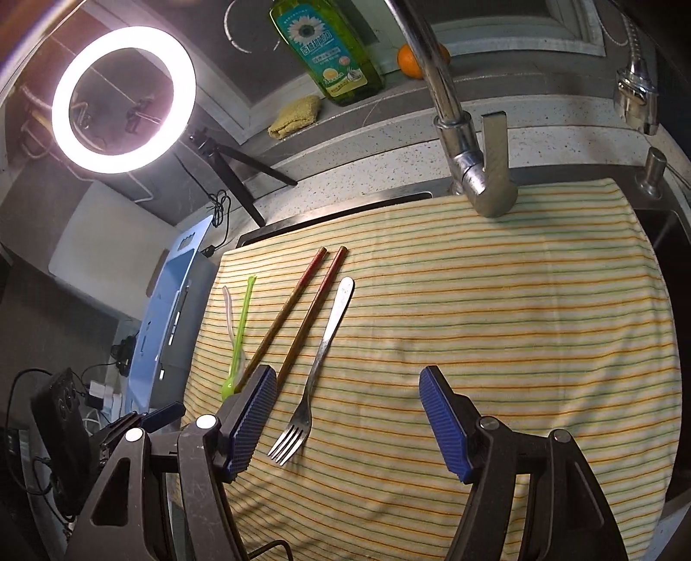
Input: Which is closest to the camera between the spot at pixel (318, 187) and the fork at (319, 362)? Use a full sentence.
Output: Looking at the spot at pixel (318, 187) and the fork at (319, 362), what sits nearer the lens is the fork at (319, 362).
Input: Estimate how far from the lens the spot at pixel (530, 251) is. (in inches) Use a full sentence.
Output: Measured from the camera, the spot at pixel (530, 251) is 6.6 in away.
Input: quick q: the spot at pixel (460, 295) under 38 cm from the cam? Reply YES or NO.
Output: YES
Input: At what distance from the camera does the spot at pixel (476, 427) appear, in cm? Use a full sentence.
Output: From the viewpoint of this photo, the spot at pixel (476, 427) is 6.9 cm away.
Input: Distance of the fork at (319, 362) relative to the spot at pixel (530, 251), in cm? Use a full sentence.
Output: A straight line from the spot at pixel (530, 251) to the fork at (319, 362) would be 19.8 cm long.
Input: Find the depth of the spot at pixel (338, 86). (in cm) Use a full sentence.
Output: Measured from the camera, the spot at pixel (338, 86) is 29.1 cm away.
